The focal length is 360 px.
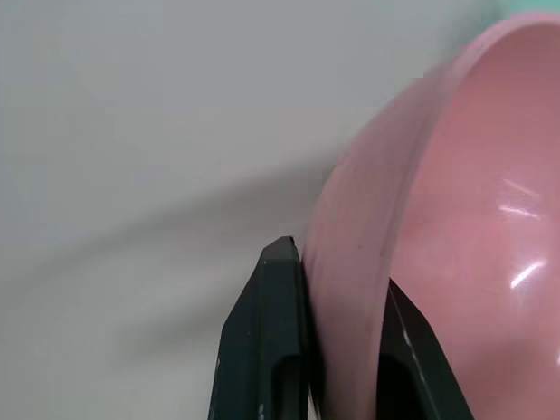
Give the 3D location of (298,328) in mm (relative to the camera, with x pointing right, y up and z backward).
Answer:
(3, -20, -61)

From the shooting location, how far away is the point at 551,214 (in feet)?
0.477

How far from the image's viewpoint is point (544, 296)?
15.4cm

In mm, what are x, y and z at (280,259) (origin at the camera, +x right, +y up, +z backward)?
(0, -10, -74)

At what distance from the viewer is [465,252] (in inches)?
5.73

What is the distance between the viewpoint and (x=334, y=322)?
64 mm

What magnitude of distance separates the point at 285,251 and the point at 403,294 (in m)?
0.025

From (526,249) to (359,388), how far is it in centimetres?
13.1

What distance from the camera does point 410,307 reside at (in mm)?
68

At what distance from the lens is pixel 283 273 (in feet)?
0.230

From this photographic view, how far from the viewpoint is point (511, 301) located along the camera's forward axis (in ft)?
0.504

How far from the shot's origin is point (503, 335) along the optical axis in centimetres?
15.3

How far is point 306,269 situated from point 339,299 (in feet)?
0.047

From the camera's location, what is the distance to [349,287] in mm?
62

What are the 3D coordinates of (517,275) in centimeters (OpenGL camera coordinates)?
(10.1, -2.8, -15.3)

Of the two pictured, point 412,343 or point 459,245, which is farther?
point 459,245

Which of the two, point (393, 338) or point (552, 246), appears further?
point (552, 246)

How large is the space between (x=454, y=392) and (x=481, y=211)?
107 millimetres

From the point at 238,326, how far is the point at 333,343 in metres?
0.017

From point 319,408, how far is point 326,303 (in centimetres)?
1.9

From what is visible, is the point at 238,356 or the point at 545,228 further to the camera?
the point at 545,228
